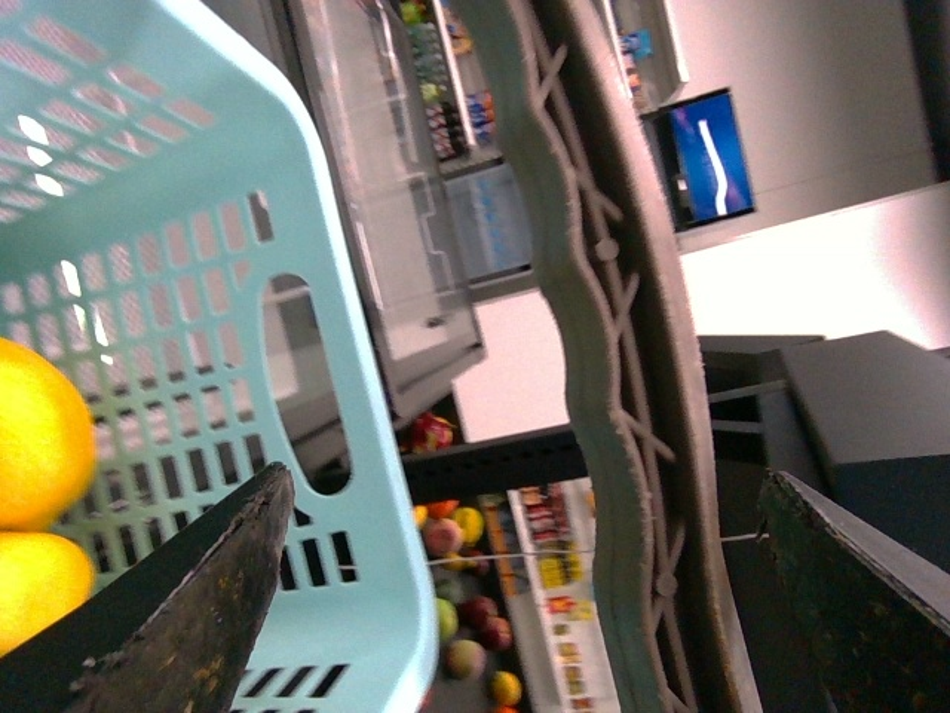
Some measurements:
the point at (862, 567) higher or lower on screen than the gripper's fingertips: lower
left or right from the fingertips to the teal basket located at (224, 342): left
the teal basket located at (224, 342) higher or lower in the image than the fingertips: higher
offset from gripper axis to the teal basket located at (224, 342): 12.9 cm left and 6.4 cm down
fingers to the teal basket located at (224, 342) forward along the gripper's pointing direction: 17.4 cm
